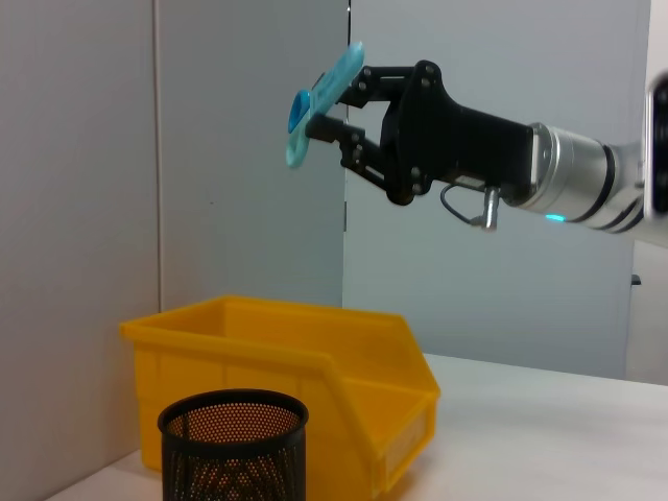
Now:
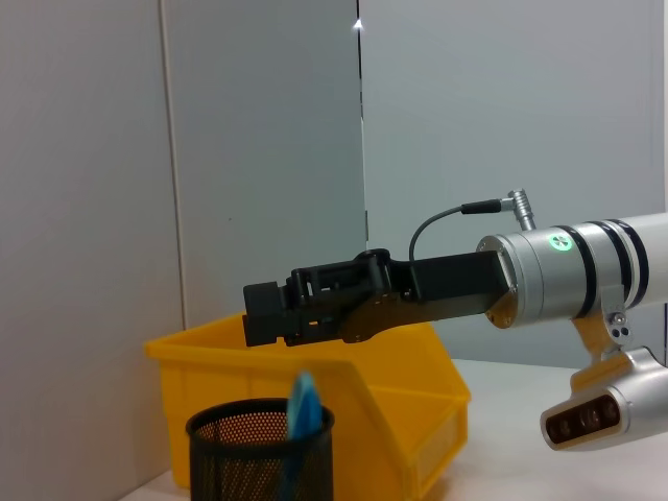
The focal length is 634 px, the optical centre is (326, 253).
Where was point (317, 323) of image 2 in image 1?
moved
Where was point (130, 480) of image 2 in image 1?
[99, 459]
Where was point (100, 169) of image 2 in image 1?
[83, 147]
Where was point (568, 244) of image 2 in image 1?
moved
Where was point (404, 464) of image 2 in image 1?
[373, 458]
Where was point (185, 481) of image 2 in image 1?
[155, 464]
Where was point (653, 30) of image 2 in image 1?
[639, 39]
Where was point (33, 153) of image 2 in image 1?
[16, 128]
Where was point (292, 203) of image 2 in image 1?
[274, 189]
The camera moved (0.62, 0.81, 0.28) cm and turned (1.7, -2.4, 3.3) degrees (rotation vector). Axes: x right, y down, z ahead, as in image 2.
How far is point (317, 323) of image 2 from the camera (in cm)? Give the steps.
Same point in image 1: it moved, so can't triangulate
Depth ~ 38.2 cm
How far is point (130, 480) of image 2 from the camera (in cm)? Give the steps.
Same point in image 1: (99, 459)
Lens distortion: small
Corrected for the turn = (99, 459) rotated by (-1.7, 2.4, -3.3) degrees = (139, 489)
Parallax in x = 139 - 130 = 9 px, too small to triangulate
Depth ~ 51.9 cm
